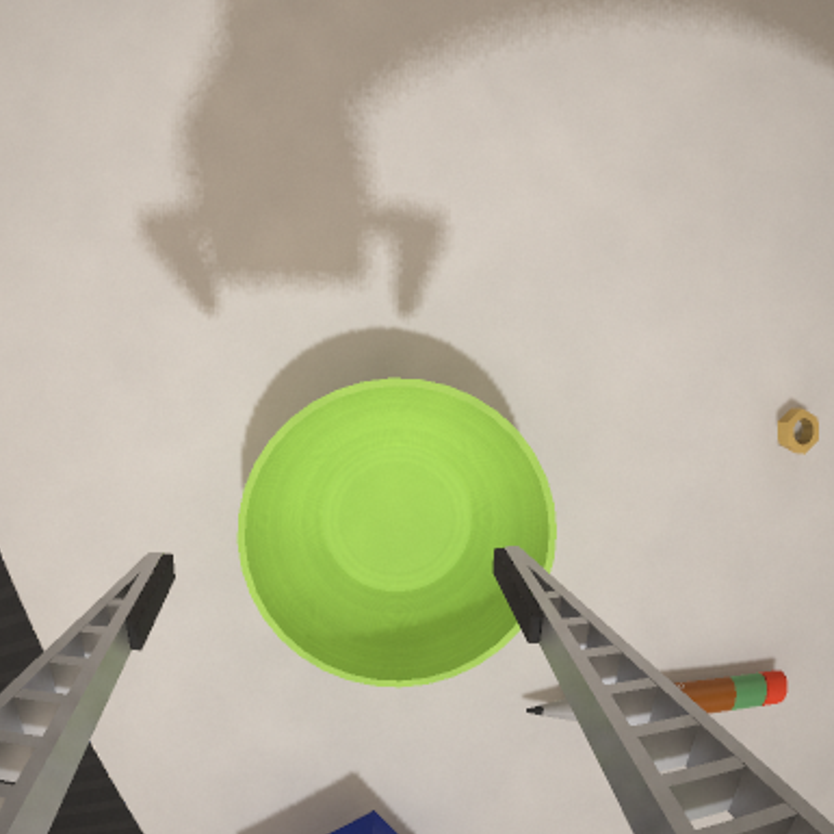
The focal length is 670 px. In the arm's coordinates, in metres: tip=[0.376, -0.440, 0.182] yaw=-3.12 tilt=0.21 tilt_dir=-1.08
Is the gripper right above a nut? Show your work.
Nut: pixel (806, 429)
Going straight down, the gripper lands at: (364, 480)
Error right in the picture ~ 0.219 m
Error up in the picture ~ 0.015 m
Picture right, in the arm's axes = (cos(yaw), sin(yaw)) = (cos(-3.12), sin(-3.12)) = (-1.000, -0.022)
Picture up, in the arm's axes = (-sin(yaw), cos(yaw)) = (0.022, -1.000)
Move = error right * picture right + error up * picture up = 0.219 * (-1.000, -0.022) + 0.015 * (0.022, -1.000) = (-0.219, -0.020) m
Target = tip + move = (0.376, -0.440) + (-0.219, -0.020) = (0.157, -0.460) m
Distance to move = sqrt((-0.219)**2 + (-0.020)**2) = 0.220 m
Lined up (within 0.02 m)? 0.220 >= 0.02, so no
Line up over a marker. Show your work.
Marker: pixel (707, 694)
Going straight down, the gripper lands at: (364, 480)
Error right in the picture ~ 0.166 m
Error up in the picture ~ -0.110 m
Picture right, in the arm's axes = (cos(yaw), sin(yaw)) = (cos(-3.12), sin(-3.12)) = (-1.000, -0.022)
Picture up, in the arm's axes = (-sin(yaw), cos(yaw)) = (0.022, -1.000)
Move = error right * picture right + error up * picture up = 0.166 * (-1.000, -0.022) + (-0.110) * (0.022, -1.000) = (-0.168, 0.106) m
Target = tip + move = (0.376, -0.440) + (-0.168, 0.106) = (0.208, -0.334) m
Distance to move = sqrt((-0.168)**2 + 0.106**2) = 0.199 m
Already lined up (within 0.02 m)? 0.199 >= 0.02, so no
